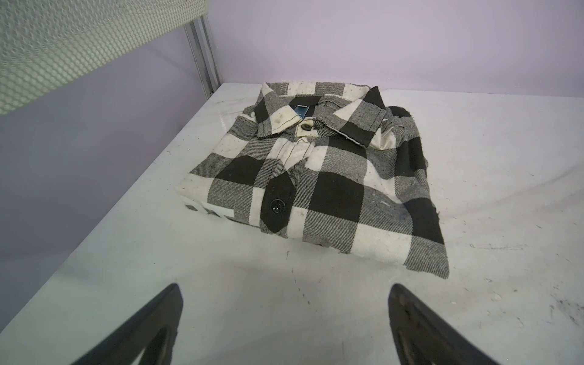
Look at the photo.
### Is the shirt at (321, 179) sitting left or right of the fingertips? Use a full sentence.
To reach the shirt at (321, 179), the hand has to go right.

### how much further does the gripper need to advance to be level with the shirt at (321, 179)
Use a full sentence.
Projected onto the approach axis, the distance from the fingertips to the shirt at (321, 179) comes to 3.6in.

